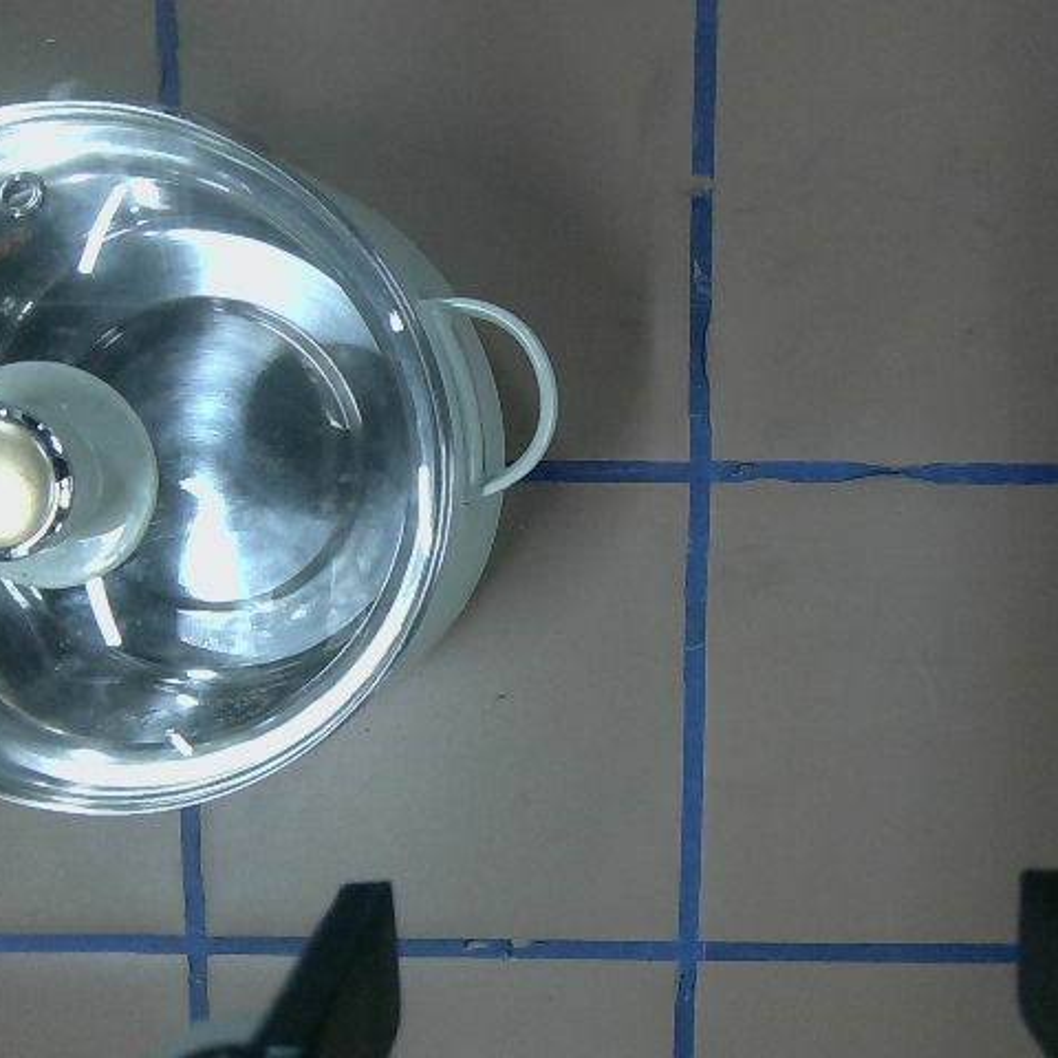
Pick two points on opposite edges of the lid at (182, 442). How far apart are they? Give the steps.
True size ≈ 23.4 cm
Edges: (182, 117), (182, 803)
Size in the image = 803 - 117 = 686 px
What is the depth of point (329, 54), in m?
0.46
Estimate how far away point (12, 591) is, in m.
0.41
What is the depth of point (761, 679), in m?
0.49
